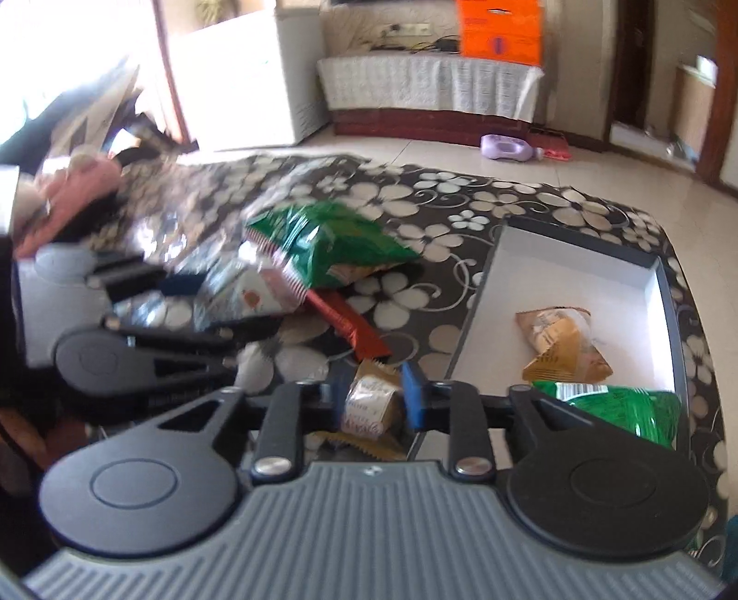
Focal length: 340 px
Is the point at (306,234) nearer the camera than the point at (329,159), or is it the reverse? Return JSON.
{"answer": "point at (306,234)"}
Quick one: the point at (564,428) nearer the lens than the point at (363,147)? Return JSON.
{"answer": true}
Work out how far the point at (100,187) is from the camera's viewpoint. (in cm) Return JSON.
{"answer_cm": 48.5}
